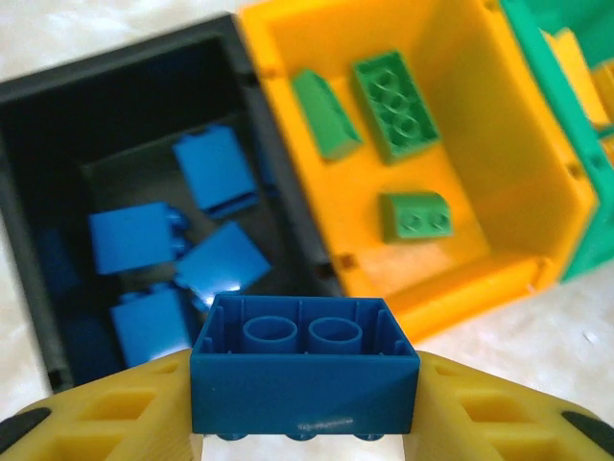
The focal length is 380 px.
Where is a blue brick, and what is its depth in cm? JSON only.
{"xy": [301, 369], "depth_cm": 8.0}
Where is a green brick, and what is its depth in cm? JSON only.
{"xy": [338, 138], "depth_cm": 20.9}
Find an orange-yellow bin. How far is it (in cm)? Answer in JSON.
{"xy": [504, 165], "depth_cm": 20.2}
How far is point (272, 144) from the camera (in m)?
0.162
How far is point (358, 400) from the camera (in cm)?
8.1
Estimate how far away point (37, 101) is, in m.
0.161
